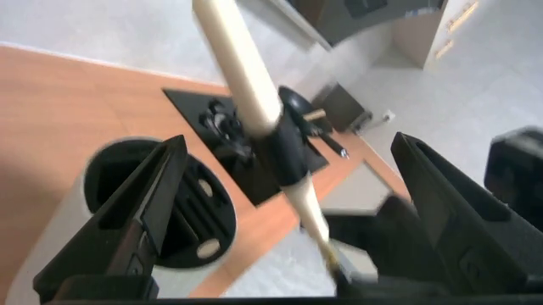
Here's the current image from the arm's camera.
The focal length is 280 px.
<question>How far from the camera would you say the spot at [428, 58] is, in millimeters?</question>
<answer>It's about 1505mm away.</answer>
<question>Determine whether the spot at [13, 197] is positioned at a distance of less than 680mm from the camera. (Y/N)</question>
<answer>Y.</answer>
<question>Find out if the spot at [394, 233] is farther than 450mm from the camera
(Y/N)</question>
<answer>N.</answer>
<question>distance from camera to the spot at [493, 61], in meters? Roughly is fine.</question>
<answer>I'd estimate 1.50m.</answer>
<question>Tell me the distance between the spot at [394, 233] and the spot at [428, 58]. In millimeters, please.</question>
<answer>Best guess: 1633mm.</answer>
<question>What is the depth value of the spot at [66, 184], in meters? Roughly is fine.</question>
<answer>The depth is 0.40m.</answer>
